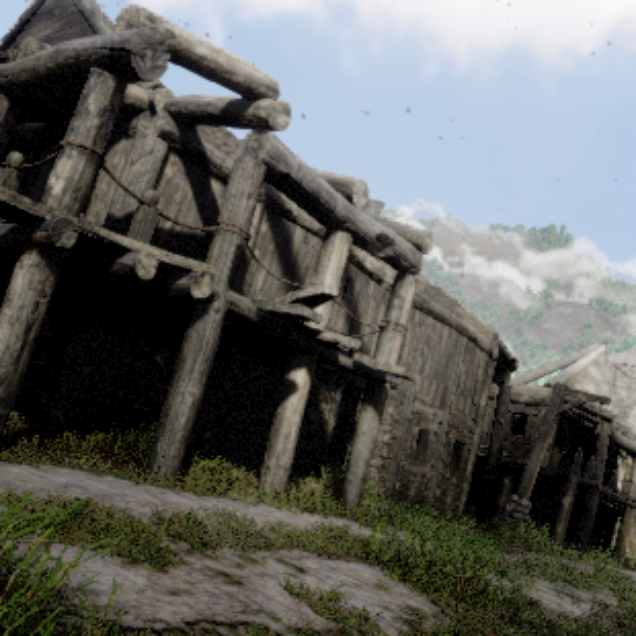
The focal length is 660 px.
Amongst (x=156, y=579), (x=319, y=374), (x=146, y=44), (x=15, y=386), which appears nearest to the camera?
(x=156, y=579)

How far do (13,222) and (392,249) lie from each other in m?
6.74

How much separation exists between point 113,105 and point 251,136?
96.5 inches

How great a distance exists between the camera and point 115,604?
10.6ft

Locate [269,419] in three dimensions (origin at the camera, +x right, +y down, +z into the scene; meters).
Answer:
(-1.00, 2.08, 13.01)

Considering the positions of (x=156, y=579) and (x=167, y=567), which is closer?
(x=156, y=579)

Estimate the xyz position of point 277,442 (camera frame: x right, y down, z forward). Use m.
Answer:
(-0.64, 1.92, 9.87)

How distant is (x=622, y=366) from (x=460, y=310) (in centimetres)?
3045

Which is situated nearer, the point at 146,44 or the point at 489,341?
the point at 146,44

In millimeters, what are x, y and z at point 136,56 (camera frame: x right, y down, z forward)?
(-1952, -2732, 7130)

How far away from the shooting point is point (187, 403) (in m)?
8.08

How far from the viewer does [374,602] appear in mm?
5087

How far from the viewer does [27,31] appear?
14.4 meters

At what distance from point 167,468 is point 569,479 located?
61.4ft

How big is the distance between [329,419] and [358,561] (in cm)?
780

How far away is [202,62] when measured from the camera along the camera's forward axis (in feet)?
27.7

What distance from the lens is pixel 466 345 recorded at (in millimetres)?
19945

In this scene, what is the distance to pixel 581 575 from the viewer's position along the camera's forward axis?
13.1 metres

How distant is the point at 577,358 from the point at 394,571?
26301mm

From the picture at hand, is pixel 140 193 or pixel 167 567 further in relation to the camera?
pixel 140 193

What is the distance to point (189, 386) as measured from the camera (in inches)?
320

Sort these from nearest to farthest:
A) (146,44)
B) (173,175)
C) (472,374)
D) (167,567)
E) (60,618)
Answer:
1. (60,618)
2. (167,567)
3. (146,44)
4. (173,175)
5. (472,374)

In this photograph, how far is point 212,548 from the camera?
5159 mm
